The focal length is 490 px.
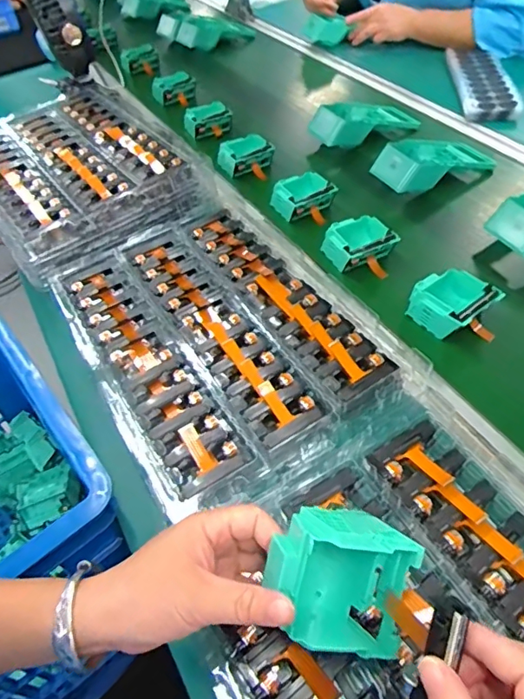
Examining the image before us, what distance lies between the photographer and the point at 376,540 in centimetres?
28.4

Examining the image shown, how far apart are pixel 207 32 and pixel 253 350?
1012mm

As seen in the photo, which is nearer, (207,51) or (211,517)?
(211,517)

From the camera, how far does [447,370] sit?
577mm

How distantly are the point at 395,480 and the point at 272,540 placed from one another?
5.70 inches

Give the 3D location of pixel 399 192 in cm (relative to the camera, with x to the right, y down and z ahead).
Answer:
(20.3, -23.3, 72.7)

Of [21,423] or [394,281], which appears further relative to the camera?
[21,423]

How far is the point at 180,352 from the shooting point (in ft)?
1.668

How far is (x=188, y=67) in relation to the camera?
49.26 inches

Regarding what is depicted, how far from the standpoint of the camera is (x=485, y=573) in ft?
1.146

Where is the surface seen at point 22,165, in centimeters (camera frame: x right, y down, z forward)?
(-34.8, -26.7, 71.2)

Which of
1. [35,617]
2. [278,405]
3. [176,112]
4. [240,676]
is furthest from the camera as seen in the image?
[176,112]

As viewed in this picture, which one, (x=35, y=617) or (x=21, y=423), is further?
(x=21, y=423)

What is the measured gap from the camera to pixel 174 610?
10.71 inches

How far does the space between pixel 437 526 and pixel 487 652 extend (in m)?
0.156

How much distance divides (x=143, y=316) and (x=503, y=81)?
840 millimetres

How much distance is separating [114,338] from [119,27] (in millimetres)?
1283

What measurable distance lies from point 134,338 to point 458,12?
41.09 inches

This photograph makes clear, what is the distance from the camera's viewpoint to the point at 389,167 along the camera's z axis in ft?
2.393

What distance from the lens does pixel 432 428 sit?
16.79 inches

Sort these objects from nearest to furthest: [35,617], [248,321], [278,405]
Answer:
1. [35,617]
2. [278,405]
3. [248,321]

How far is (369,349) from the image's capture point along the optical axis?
48.7 centimetres

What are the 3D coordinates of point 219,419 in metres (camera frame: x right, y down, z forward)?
(-0.039, 0.064, 0.453)
